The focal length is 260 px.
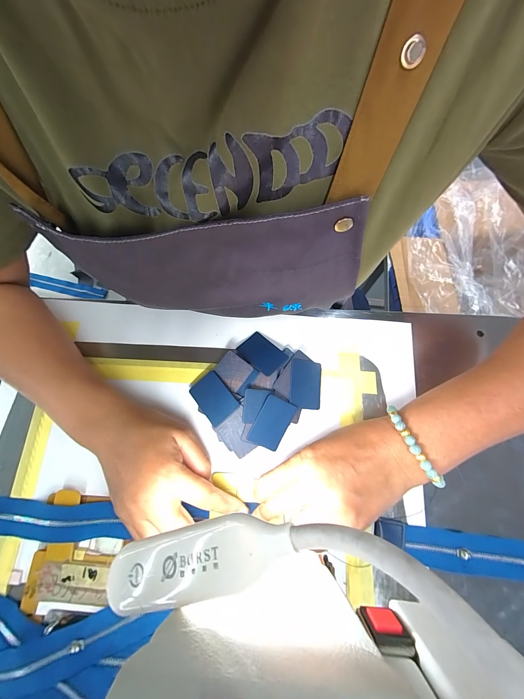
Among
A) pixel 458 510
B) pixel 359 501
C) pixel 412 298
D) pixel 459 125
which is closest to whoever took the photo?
pixel 459 125

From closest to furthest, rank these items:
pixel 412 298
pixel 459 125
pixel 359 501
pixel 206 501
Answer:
pixel 459 125 < pixel 359 501 < pixel 206 501 < pixel 412 298

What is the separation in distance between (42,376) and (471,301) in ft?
2.04

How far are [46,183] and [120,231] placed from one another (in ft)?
0.20

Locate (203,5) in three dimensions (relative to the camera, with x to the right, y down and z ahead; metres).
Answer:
(-0.023, -0.137, 0.103)

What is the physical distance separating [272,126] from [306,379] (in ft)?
0.70

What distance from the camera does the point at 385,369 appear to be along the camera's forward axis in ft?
0.94

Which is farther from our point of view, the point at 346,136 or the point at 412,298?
the point at 412,298

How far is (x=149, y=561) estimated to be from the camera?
128mm

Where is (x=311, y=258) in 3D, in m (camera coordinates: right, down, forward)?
(0.035, -0.066, 0.188)

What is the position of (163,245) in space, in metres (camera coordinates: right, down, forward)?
(-0.066, -0.070, 0.175)

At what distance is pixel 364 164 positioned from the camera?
152 millimetres

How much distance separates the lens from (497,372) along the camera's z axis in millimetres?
196

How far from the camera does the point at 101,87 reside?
0.13 metres

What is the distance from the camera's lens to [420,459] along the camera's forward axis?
0.20 m

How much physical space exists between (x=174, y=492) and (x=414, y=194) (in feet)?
0.91

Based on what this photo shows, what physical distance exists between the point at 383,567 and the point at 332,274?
0.577 ft

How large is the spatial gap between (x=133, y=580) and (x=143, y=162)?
0.23 meters

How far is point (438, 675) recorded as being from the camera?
0.10m

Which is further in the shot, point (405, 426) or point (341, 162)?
point (405, 426)

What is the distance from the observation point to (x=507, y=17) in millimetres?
113

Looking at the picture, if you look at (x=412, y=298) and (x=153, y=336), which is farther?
(x=412, y=298)

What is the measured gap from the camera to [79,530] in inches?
10.09
